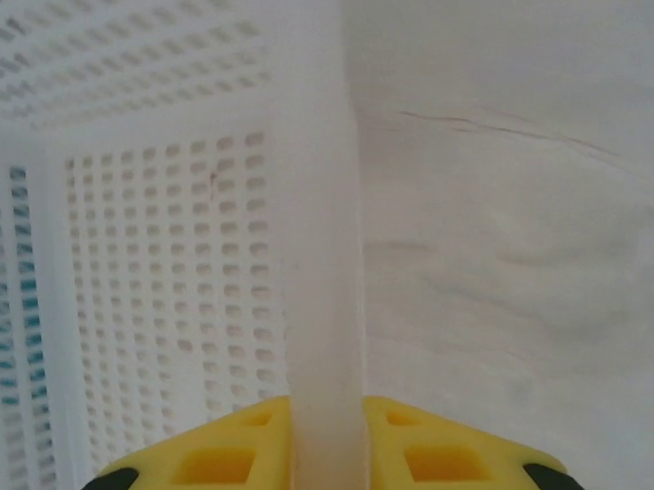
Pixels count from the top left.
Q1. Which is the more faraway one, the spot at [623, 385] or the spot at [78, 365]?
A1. The spot at [78, 365]

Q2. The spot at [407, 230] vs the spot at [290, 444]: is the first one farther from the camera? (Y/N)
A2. Y

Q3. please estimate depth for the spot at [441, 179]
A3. 16.6 centimetres

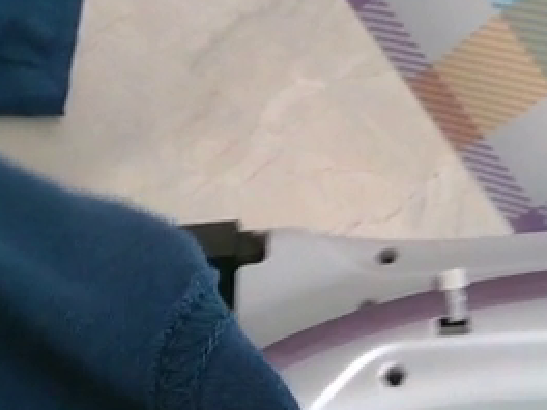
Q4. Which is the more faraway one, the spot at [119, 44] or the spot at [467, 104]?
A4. The spot at [467, 104]

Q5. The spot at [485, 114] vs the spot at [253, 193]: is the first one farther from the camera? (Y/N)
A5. Y

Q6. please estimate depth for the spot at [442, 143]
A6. 72.7 centimetres

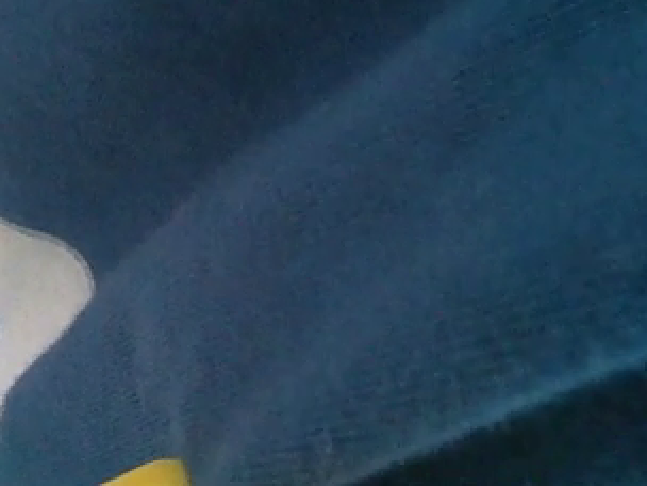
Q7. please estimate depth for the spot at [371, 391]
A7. 6.9 centimetres

